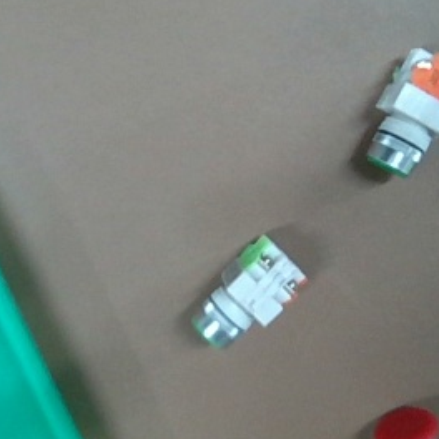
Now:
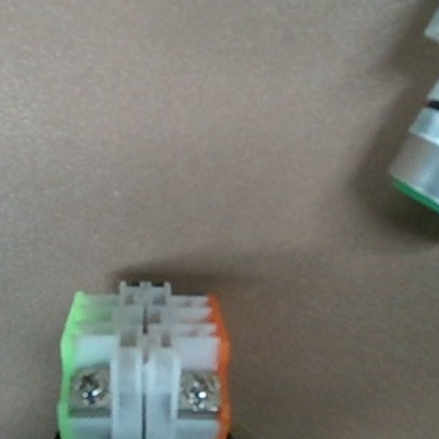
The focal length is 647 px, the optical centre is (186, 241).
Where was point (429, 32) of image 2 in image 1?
[377, 106]
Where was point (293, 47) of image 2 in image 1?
[329, 111]
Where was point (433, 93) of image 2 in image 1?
[380, 127]
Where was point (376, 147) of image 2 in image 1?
[359, 147]
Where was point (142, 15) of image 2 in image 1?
[275, 99]
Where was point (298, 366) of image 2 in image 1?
[330, 235]
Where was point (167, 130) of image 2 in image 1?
[282, 141]
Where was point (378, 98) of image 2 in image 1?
[360, 129]
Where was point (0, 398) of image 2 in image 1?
[207, 254]
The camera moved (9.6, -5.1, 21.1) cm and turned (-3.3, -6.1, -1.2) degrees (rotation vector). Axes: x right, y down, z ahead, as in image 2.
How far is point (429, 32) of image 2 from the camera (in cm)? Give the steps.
Same point in image 1: (377, 106)
Lens distortion: small
With the camera's turn undone = (377, 106) rotated by (3.3, 6.1, 1.2) degrees = (461, 65)
Parallax in y = 65 - 32 = 33 px
Pixels from centre = 65 - 241 = -176 px
Depth = (focal length * move down - pixels from centre * move ahead) / parallax = (647 * (-5.1) - (-176) * 21.1) / 33 = (-3299.7 - (-3713.6)) / 33 = 413.9 / 33 = 12.5 cm
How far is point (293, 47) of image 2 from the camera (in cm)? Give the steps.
Same point in image 1: (329, 111)
Lens distortion: small
With the camera's turn undone = (329, 111) rotated by (3.3, 6.1, 1.2) degrees = (409, 71)
Parallax in x = 409 - 293 = 116 px
Pixels from centre = 409 - 186 = 223 px
Depth = (focal length * move right - pixels from centre * move ahead) / parallax = (647 * 9.6 - 223 * 21.1) / 116 = (6211.2 - 4705.3) / 116 = 1505.9 / 116 = 13.0 cm
